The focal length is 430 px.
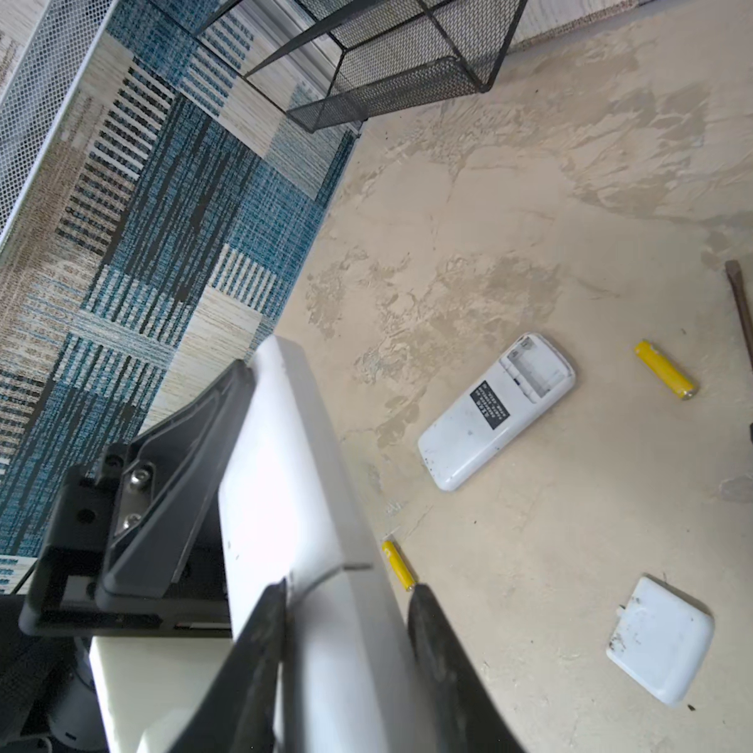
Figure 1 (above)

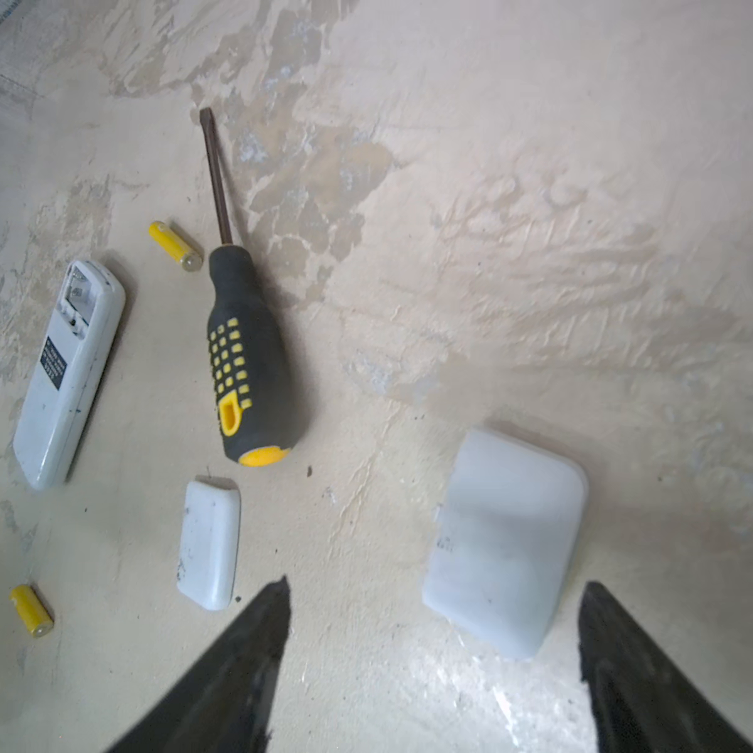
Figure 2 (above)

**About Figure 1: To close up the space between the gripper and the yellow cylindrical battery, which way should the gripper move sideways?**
Right

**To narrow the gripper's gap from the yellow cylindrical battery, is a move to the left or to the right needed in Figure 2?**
Left

